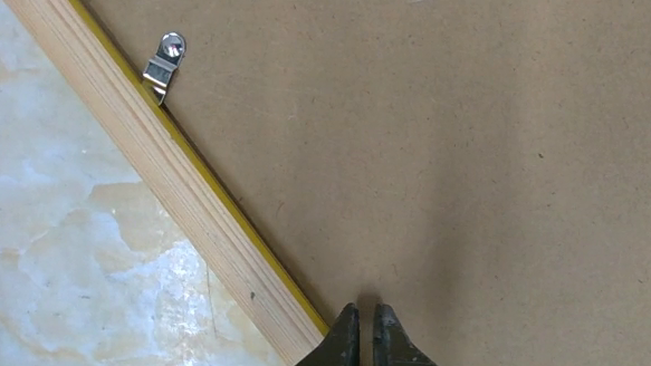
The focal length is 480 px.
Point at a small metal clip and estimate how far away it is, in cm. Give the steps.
Pixel: (163, 64)
Edge pixels: (151, 90), (177, 34)
Size in pixels = sqrt((177 - 151)**2 + (90 - 34)**2) = 62 px
Actual size ~ 1.8 cm
Distance = focal length * actual size / size in pixels = 480 * 1.8 / 62 = 13.9 cm
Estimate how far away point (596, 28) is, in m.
0.14
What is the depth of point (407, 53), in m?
0.14
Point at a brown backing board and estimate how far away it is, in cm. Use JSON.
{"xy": [525, 160], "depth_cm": 14.8}
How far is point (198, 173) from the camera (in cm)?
14.7
